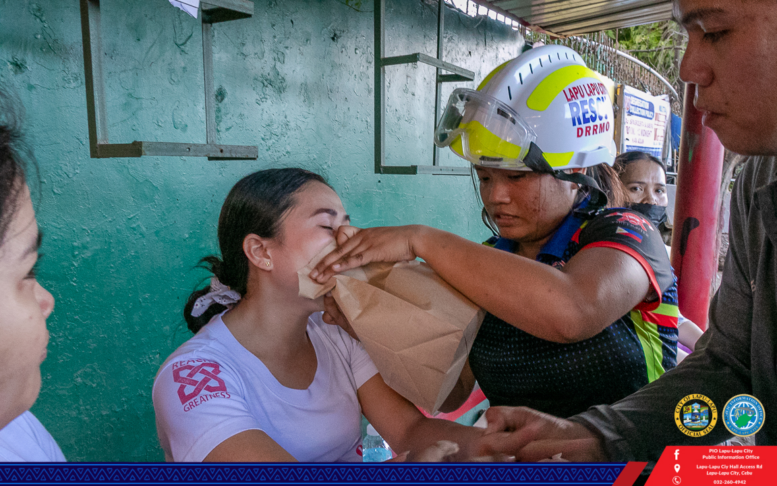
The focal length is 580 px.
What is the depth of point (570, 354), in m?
0.876
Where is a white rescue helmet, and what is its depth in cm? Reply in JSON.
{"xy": [532, 115], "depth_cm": 94.1}
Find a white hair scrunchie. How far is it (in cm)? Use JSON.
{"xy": [215, 298], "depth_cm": 100.0}
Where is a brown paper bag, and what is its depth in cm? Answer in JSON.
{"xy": [405, 325], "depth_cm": 78.9}
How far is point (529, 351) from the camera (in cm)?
90.3
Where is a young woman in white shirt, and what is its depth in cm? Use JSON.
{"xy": [279, 346], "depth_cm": 99.8}
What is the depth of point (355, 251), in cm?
84.4
